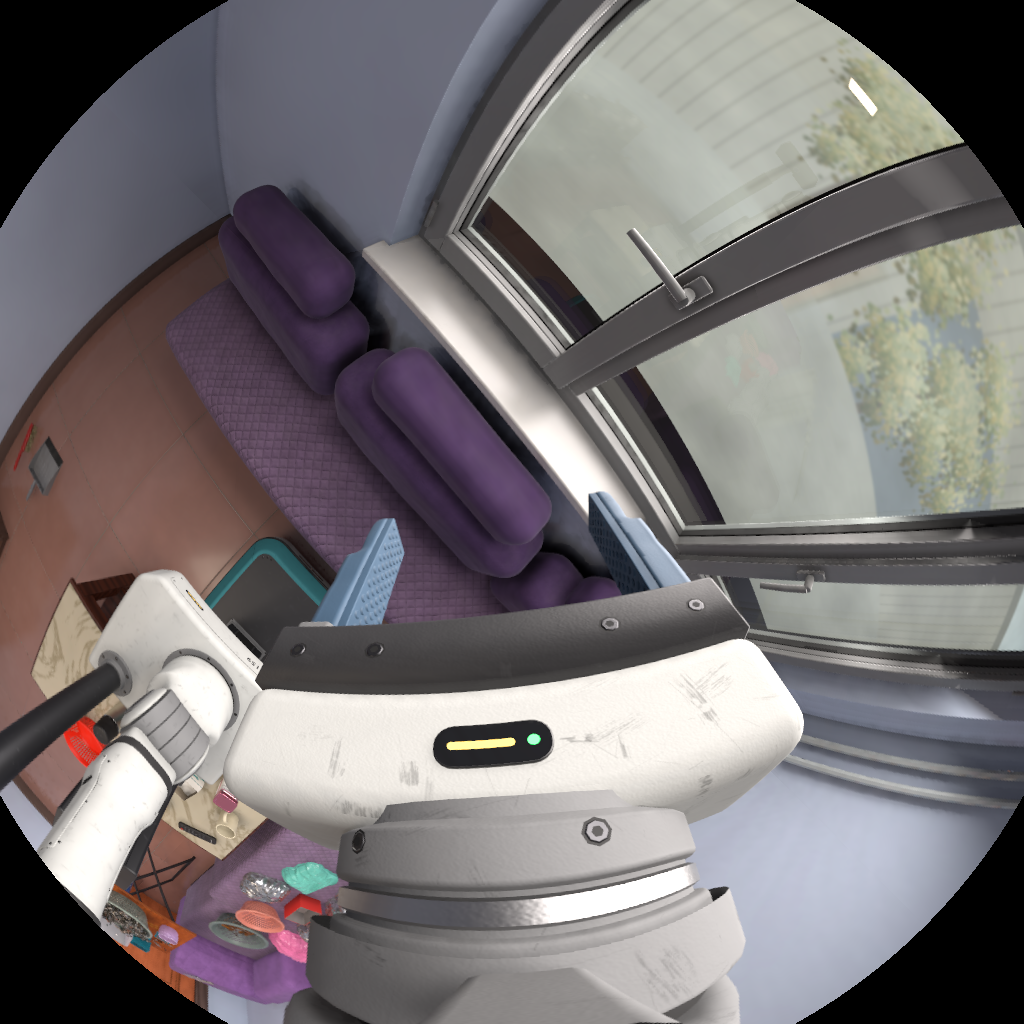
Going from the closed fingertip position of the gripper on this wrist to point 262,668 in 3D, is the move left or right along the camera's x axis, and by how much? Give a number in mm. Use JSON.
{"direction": "left", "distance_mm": 49}

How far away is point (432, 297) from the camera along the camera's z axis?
68.1cm

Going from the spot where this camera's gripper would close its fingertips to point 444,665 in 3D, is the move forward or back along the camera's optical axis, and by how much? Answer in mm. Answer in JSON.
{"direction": "back", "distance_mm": 100}

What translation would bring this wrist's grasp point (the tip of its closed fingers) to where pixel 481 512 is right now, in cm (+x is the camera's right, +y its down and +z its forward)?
(-6.2, -0.4, 65.2)

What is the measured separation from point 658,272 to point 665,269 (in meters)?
0.011

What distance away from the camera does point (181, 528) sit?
1.063m

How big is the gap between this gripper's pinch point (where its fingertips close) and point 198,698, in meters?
0.565

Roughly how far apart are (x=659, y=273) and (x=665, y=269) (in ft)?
0.035

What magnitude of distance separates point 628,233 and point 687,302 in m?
0.125

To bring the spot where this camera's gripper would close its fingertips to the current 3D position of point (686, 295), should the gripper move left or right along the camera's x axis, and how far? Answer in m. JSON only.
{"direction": "right", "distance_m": 0.245}

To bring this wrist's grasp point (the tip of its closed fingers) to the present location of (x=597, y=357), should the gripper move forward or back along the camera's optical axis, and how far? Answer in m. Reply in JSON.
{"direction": "forward", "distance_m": 0.457}

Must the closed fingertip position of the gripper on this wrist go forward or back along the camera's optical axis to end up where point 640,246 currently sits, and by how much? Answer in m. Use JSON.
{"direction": "forward", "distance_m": 0.194}

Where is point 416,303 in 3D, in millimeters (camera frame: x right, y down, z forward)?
(-210, -459, 664)

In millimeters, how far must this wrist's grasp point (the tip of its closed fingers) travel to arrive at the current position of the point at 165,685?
573

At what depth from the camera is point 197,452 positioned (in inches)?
43.68

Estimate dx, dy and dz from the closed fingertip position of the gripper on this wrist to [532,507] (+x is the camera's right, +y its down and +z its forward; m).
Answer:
(0.057, -0.016, 0.657)

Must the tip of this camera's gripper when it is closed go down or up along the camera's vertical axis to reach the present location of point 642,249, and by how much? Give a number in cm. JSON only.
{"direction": "up", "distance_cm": 35.8}

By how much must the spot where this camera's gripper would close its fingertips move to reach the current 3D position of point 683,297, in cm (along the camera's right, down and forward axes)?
(24.1, -29.6, 21.3)

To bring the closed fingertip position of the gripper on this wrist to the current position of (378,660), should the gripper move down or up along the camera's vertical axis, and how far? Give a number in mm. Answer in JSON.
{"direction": "down", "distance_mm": 25}

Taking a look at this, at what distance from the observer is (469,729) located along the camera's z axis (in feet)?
0.161
